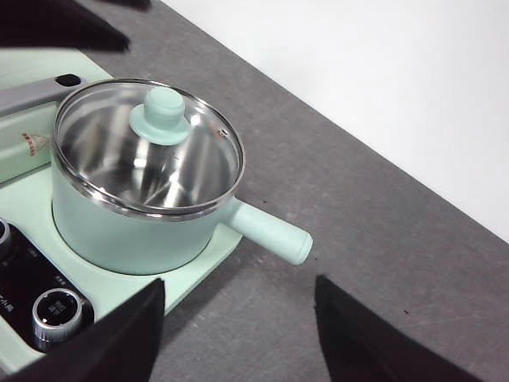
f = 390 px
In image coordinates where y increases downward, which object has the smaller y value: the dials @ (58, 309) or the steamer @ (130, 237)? the steamer
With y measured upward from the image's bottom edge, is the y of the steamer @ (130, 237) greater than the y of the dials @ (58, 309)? yes
